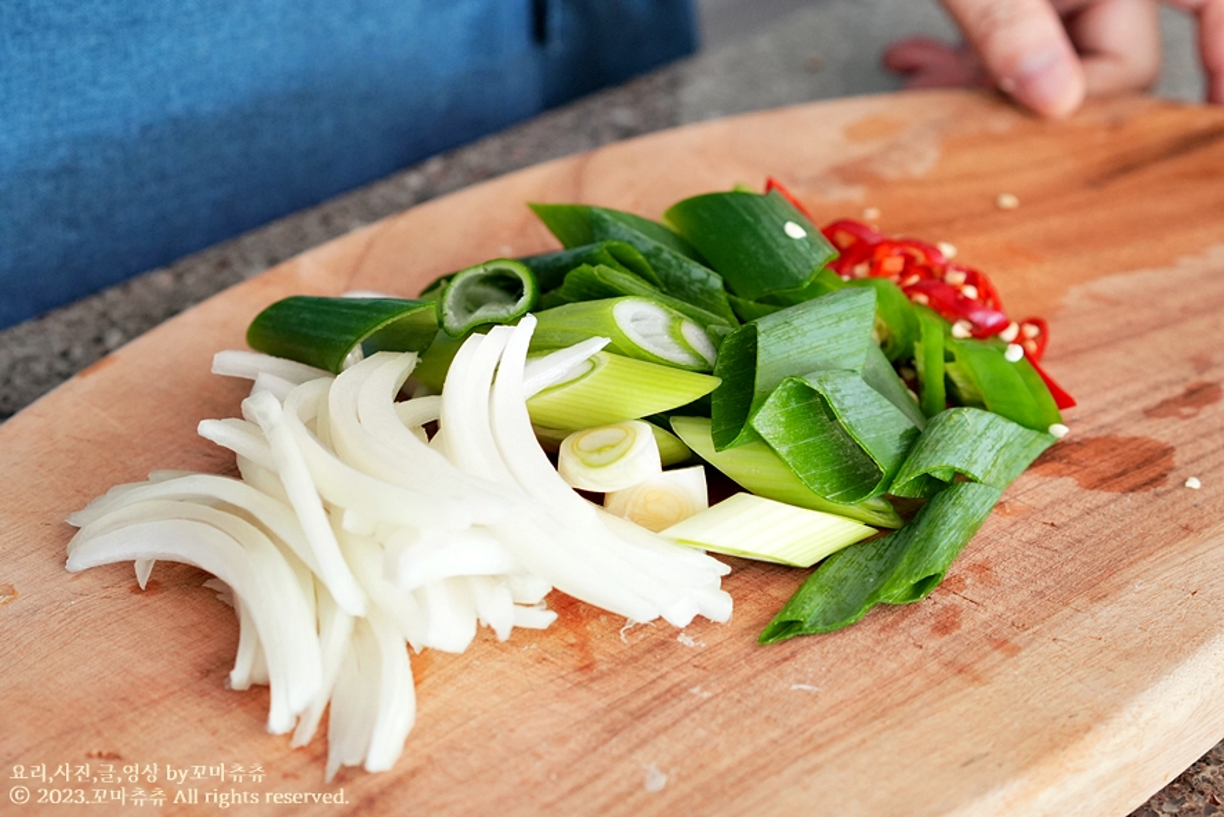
Q1. Estimate depth: the chopped green onion at (886, 566). (in centimeters)
A1. 36

